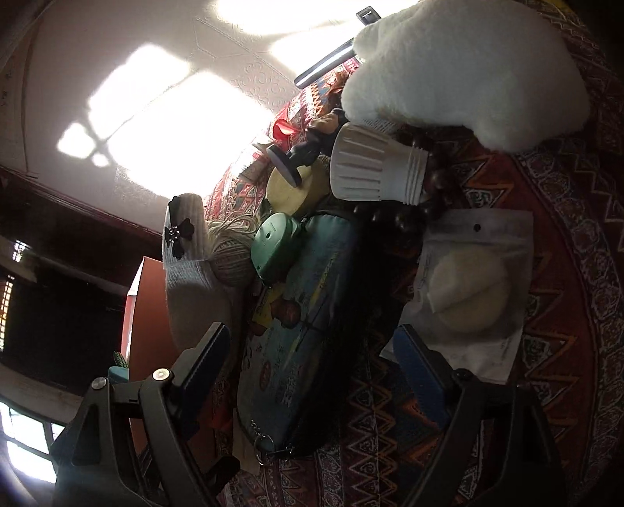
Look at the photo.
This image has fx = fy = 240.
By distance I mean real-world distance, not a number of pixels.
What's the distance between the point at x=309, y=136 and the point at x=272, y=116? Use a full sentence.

Going straight from the point at x=309, y=136 to the point at x=272, y=116 covers 0.368 metres.

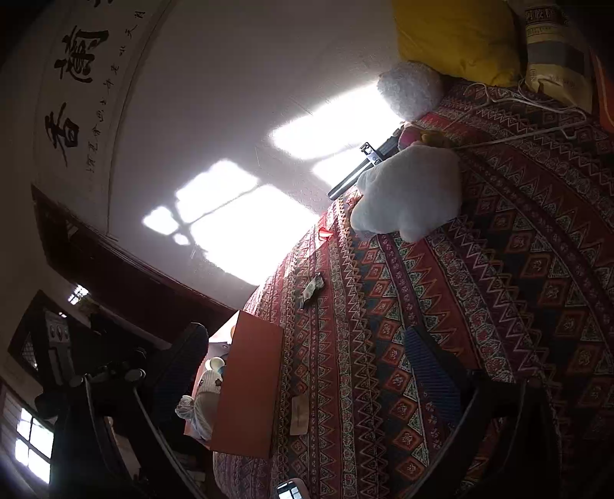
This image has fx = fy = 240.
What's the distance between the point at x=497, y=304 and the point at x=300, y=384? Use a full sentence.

Going straight from the point at x=497, y=304 to the point at x=300, y=384 covers 0.330 metres.

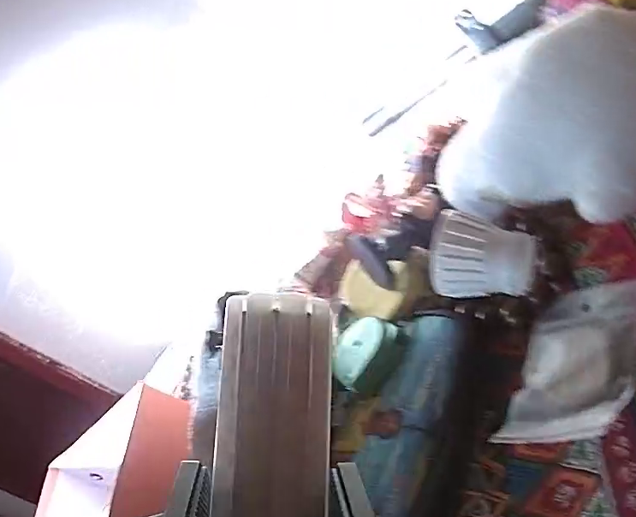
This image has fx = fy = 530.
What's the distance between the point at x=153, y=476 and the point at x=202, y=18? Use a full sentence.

Going straight from the point at x=153, y=476 to the point at x=202, y=18 covers 0.521 metres.

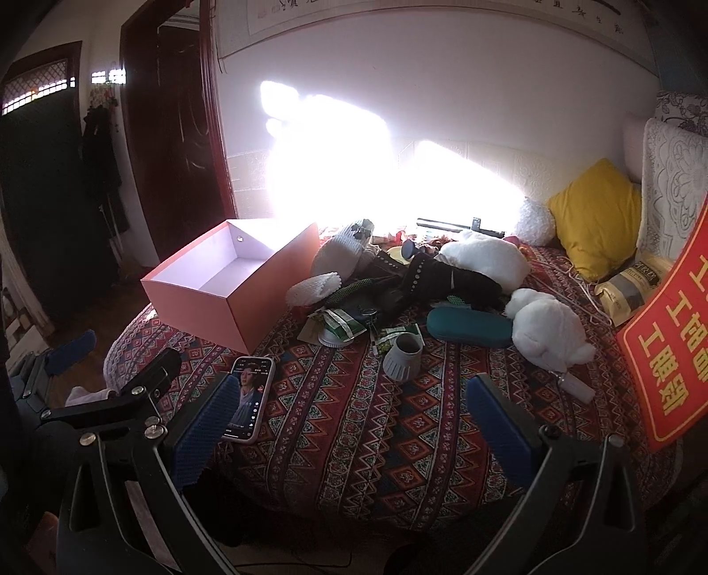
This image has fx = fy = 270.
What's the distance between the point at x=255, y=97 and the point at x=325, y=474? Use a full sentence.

Going straight from the point at x=255, y=97 to the point at x=325, y=474 covers 1.131 metres.

